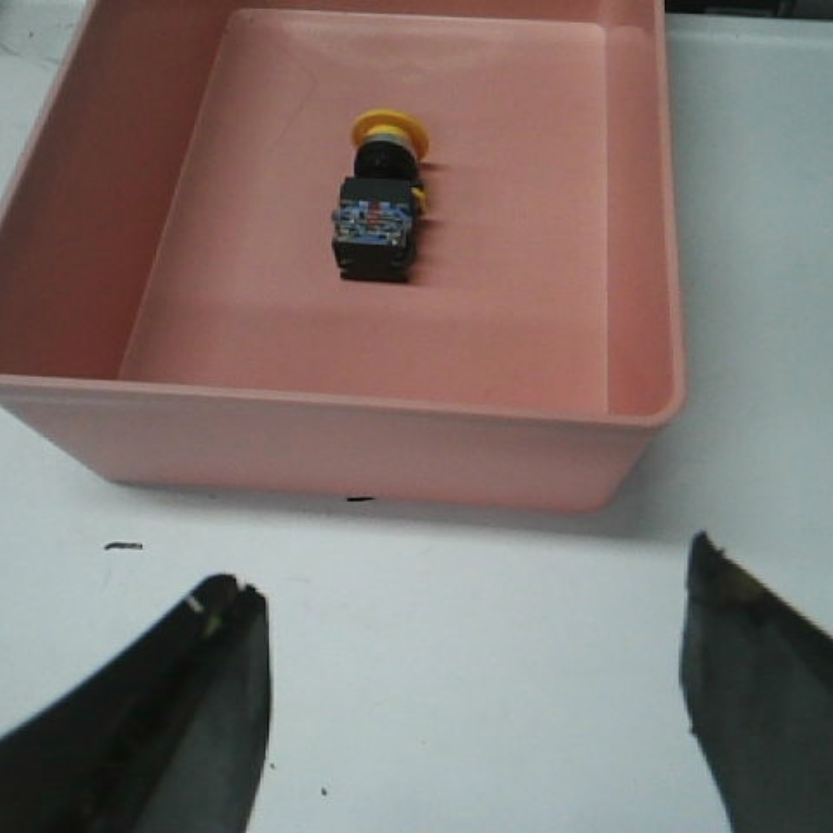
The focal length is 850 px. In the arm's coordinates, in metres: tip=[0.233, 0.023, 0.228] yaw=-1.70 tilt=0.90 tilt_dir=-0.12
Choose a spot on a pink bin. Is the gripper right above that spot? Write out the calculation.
Pink bin: at (155, 311)
Going straight down, the gripper lands at: (487, 804)
Offset right in the image ~ -0.145 m
Offset up in the image ~ 0.208 m
Image right, in the arm's axes = (cos(yaw), sin(yaw)) = (cos(-1.70), sin(-1.70)) = (-0.129, -0.992)
Image up, in the arm's axes = (-sin(yaw), cos(yaw)) = (0.992, -0.129)
Move = offset right * image right + offset up * image up = -0.145 * (-0.129, -0.992) + 0.208 * (0.992, -0.129) = (0.225, 0.117) m
Target = tip + move = (0.233, 0.023) + (0.225, 0.117) = (0.458, 0.140) m
Distance to move = sqrt(0.225**2 + 0.117**2) = 0.254 m
Lined up (within 0.02 m)? 0.254 >= 0.02, so no
